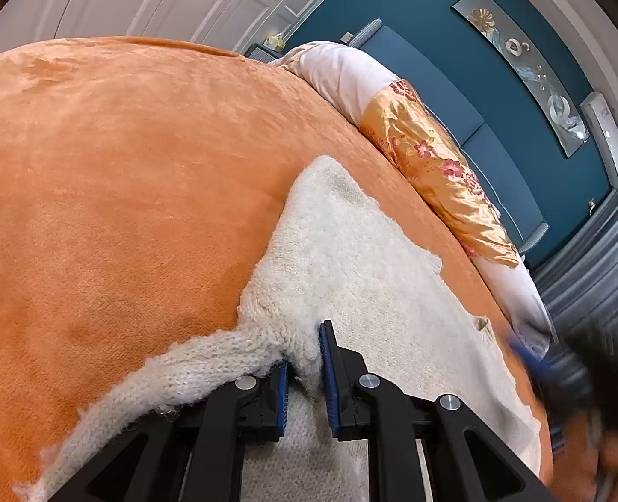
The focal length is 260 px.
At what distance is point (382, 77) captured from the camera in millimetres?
692

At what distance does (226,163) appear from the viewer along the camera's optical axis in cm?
16.2

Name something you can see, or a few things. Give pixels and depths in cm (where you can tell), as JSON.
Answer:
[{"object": "cream fuzzy knit garment", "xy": [342, 252]}, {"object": "orange plush blanket", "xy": [107, 192], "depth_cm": 8.7}, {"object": "teal headboard wall", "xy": [449, 65], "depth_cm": 121.6}, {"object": "gold floral pillow", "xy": [436, 167], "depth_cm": 72.5}, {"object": "white pillow", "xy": [338, 77], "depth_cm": 71.4}]

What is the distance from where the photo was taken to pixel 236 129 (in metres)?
0.204

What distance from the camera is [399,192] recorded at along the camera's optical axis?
1.699 ft

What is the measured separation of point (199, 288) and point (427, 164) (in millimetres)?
810

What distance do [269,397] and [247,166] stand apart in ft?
0.498

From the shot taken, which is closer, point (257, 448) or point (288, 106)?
point (257, 448)

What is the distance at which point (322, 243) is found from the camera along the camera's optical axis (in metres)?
0.163

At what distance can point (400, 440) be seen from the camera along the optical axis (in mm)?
50

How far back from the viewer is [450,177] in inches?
28.27

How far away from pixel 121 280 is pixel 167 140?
3.93 inches

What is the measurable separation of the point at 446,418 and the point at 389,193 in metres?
0.428

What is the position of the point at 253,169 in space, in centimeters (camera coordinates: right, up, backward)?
(-3.9, 5.9, -18.1)

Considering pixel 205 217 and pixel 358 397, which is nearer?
pixel 358 397

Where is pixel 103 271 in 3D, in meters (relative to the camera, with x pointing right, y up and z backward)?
(-0.071, -0.006, -0.071)

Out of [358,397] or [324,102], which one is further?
[324,102]

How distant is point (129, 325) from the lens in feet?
0.223
